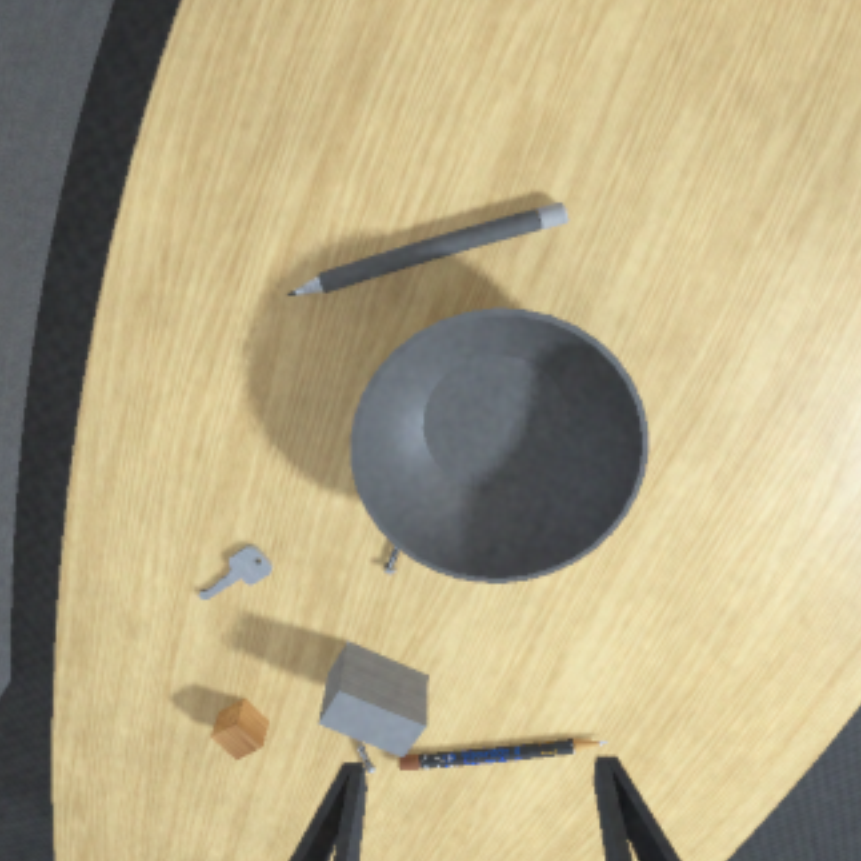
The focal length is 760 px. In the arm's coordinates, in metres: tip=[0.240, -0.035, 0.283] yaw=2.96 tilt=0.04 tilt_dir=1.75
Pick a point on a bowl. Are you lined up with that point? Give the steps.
Bowl: pixel (499, 446)
Where the gripper would land: (458, 327)
Gap right in the image ≈ 0.018 m
Gap up in the image ≈ -0.066 m
Image right, in the arm's axes = (cos(yaw), sin(yaw)) = (cos(2.96), sin(2.96)) = (-0.984, 0.181)
Image up, in the arm's axes = (-sin(yaw), cos(yaw)) = (-0.181, -0.984)
Move = gap right × image right + gap up × image up = 0.018 × (-0.984, 0.181) + (-0.066) × (-0.181, -0.984) = (-0.006, 0.068) m
Goal = tip + move = (0.240, -0.035) + (-0.006, 0.068) = (0.234, 0.033) m
Length of the move = √((-0.006)² + 0.068²) = 0.068 m
Lined up (within 0.02 m)? 0.068 ≥ 0.02, so no
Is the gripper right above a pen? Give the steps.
Pen: pixel (435, 249)
Where the gripper would land: (458, 327)
Gap right in the image ≈ -0.008 m
Gap up in the image ≈ 0.031 m
Image right, in the arm's axes = (cos(yaw), sin(yaw)) = (cos(2.96), sin(2.96)) = (-0.984, 0.181)
Image up, in the arm's axes = (-sin(yaw), cos(yaw)) = (-0.181, -0.984)
Move = gap right × image right + gap up × image up = -0.008 × (-0.984, 0.181) + 0.031 × (-0.181, -0.984) = (0.002, -0.032) m
Goal = tip + move = (0.240, -0.035) + (0.002, -0.032) = (0.242, -0.067) m
Length of the move = √(0.002² + (-0.032)²) = 0.032 m
Lined up (within 0.02 m)? 0.032 ≥ 0.02, so no
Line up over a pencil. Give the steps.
Pencil: pixel (494, 755)
Where the gripper would land: (458, 327)
Gap right in the image ≈ 0.012 m
Gap up in the image ≈ -0.271 m
Image right, in the arm's axes = (cos(yaw), sin(yaw)) = (cos(2.96), sin(2.96)) = (-0.984, 0.181)
Image up, in the arm's axes = (-sin(yaw), cos(yaw)) = (-0.181, -0.984)
Move = gap right × image right + gap up × image up = 0.012 × (-0.984, 0.181) + (-0.271) × (-0.181, -0.984) = (0.037, 0.269) m
Goal = tip + move = (0.240, -0.035) + (0.037, 0.269) = (0.277, 0.234) m
Length of the move = √(0.037² + 0.269²) = 0.272 m
Lined up before the move (within 0.02 m)? 0.272 ≥ 0.02, so no
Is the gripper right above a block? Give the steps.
Block: pixel (374, 699)
Where the gripper would land: (458, 327)
Gap right in the image ≈ -0.052 m
Gap up in the image ≈ -0.193 m
Image right, in the arm's axes = (cos(yaw), sin(yaw)) = (cos(2.96), sin(2.96)) = (-0.984, 0.181)
Image up, in the arm's axes = (-sin(yaw), cos(yaw)) = (-0.181, -0.984)
Move = gap right × image right + gap up × image up = -0.052 × (-0.984, 0.181) + (-0.193) × (-0.181, -0.984) = (0.086, 0.180) m
Goal = tip + move = (0.240, -0.035) + (0.086, 0.180) = (0.326, 0.145) m
Length of the move = √(0.086² + 0.180²) = 0.199 m
Lined up (within 0.02 m)? 0.199 ≥ 0.02, so no
